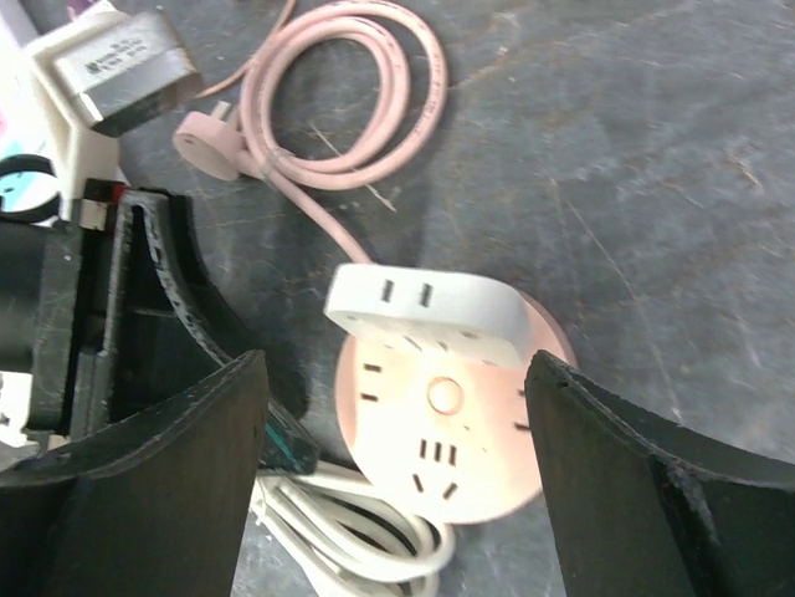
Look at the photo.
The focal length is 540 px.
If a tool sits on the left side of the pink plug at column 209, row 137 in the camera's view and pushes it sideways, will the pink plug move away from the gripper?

No.

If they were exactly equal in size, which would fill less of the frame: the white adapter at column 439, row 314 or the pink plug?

The pink plug.

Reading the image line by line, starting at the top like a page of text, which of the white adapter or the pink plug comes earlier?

The pink plug.

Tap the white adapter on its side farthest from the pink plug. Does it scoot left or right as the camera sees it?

Left.

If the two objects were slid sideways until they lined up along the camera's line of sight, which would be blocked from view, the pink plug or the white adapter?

The pink plug.

